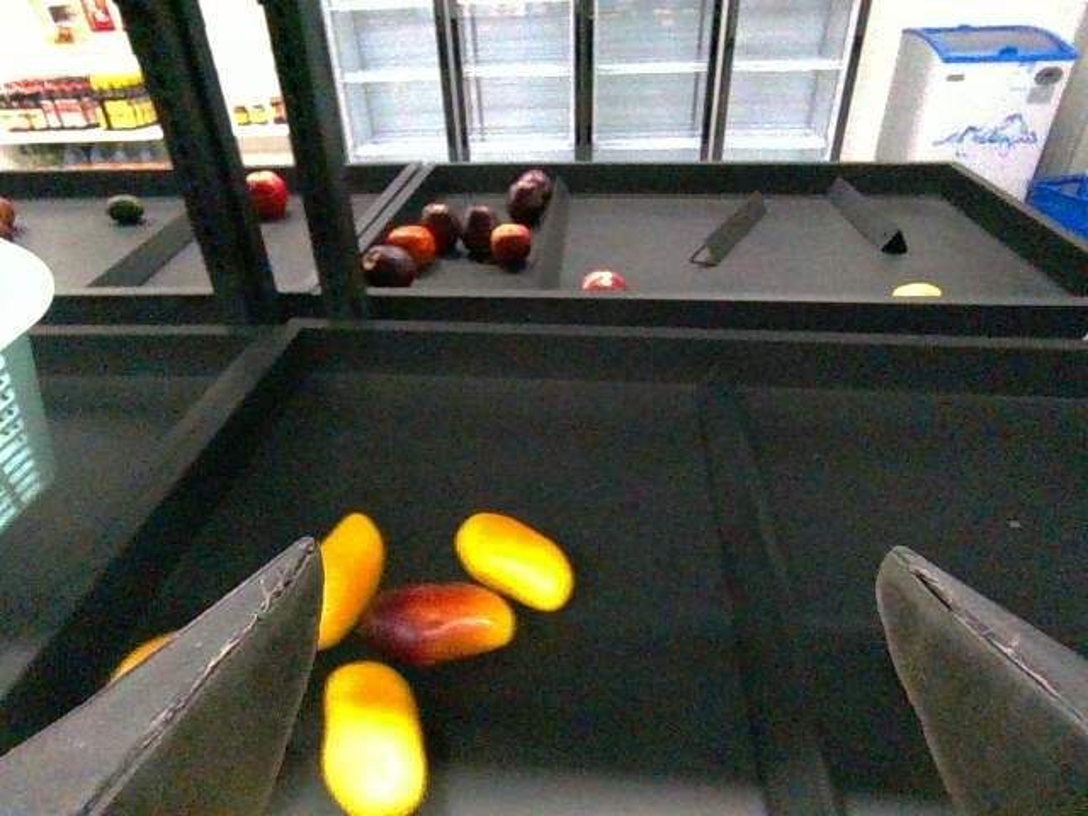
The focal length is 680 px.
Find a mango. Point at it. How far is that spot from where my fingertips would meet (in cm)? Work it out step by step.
Where the fingertips would meet: at (597, 568), depth ≈ 10.0 cm
Mango: at (504, 553), depth ≈ 56.4 cm
Ahead = object depth - fingertip depth = 56.4 - 10.0 = 46.4 cm
Right of the fingertips ≈ -4.1 cm
Down from the fingertips ≈ 9.1 cm
Total distance = √(ahead² + right² + down²) = √(46.4² + (-4.1)² + 9.1²) = 47.5 cm
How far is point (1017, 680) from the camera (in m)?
0.074
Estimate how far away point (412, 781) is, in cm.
41.3
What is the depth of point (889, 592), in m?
0.098
